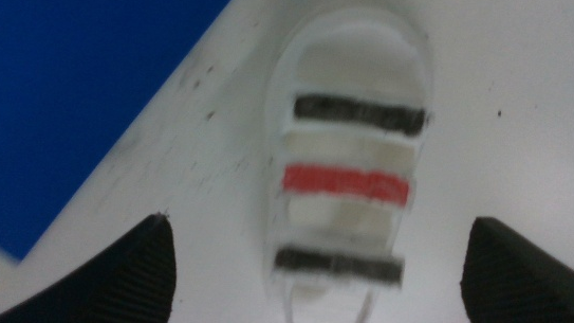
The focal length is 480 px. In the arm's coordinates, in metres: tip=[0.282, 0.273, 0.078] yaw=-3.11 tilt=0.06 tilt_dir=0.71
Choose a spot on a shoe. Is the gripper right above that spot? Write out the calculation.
Shoe: at (346, 168)
Going straight down, the gripper lands at: (317, 194)
Gap right in the picture: about 0.008 m
Gap up in the picture: about 0.008 m
Picture right, in the arm's axes = (cos(yaw), sin(yaw)) = (cos(-3.11), sin(-3.11)) = (-1.000, -0.032)
Picture up, in the arm's axes = (-sin(yaw), cos(yaw)) = (0.032, -1.000)
Move = gap right * picture right + gap up * picture up = 0.008 * (-1.000, -0.032) + 0.008 * (0.032, -1.000) = (-0.008, -0.008) m
Target = tip + move = (0.282, 0.273) + (-0.008, -0.008) = (0.274, 0.265) m
Length of the move = sqrt((-0.008)^2 + (-0.008)^2) = 0.011 m
Lined up (within 0.02 m)? 0.011 < 0.02, so yes
